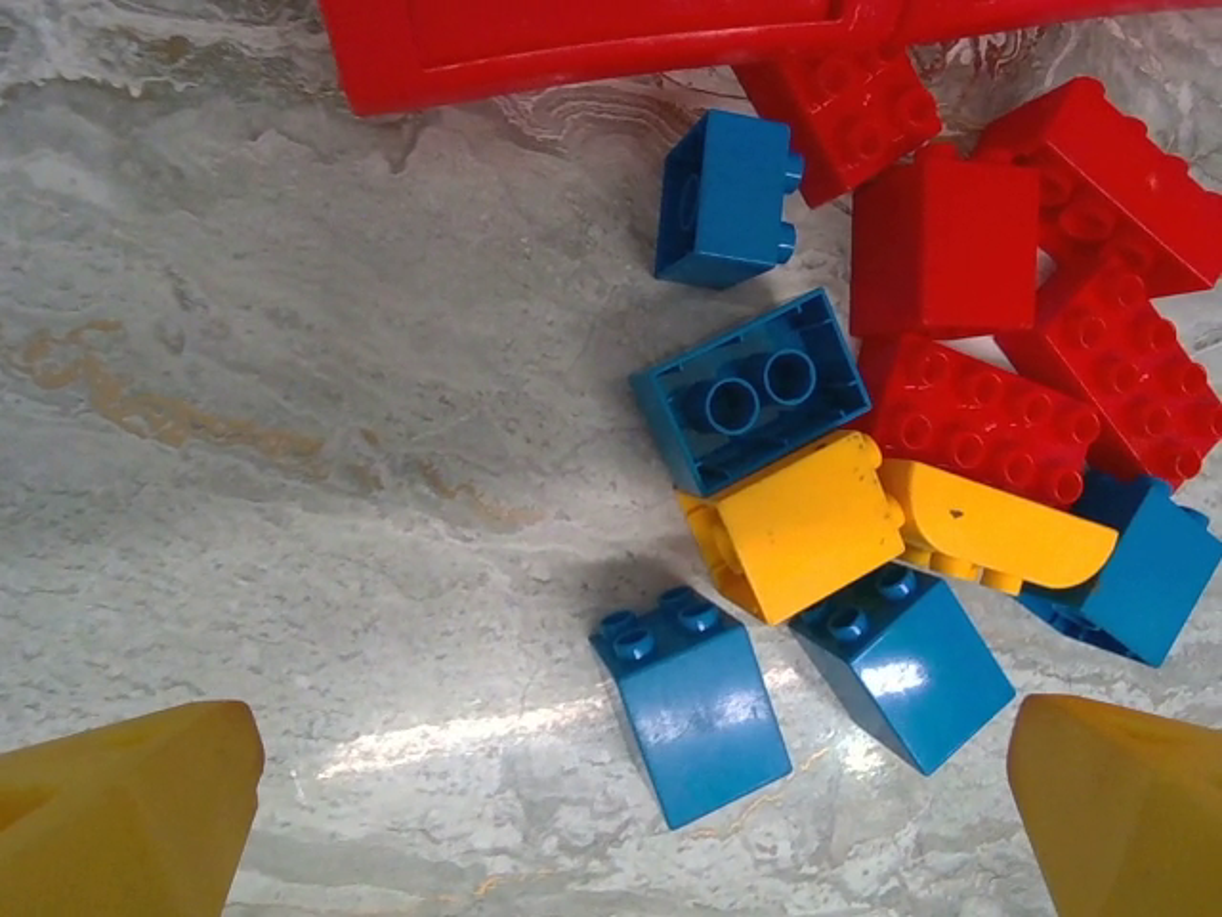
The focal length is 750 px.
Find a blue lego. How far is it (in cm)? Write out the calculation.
Location: (680, 663)
Opposite edges: (656, 608), (736, 798)
Apparent size = √((736 − 656)² + (798 − 608)²) = 206 px
Physical size ≈ 4.6 cm
Depth = focal length × physical size / apparent size = 750 × 4.6 / 206 = 16.7 cm
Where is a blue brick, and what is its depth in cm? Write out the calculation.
Location: (892, 640)
Opposite edges: (846, 707), (971, 623)
Apparent size = √((971 − 846)² + (707 − 623)²) = 151 px
Physical size ≈ 3.9 cm
Depth = focal length × physical size / apparent size = 750 × 3.9 / 151 = 19.4 cm
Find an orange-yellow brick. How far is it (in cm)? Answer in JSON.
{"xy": [787, 535], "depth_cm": 16.8}
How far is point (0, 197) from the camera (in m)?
0.156
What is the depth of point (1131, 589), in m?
0.191
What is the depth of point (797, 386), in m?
0.179
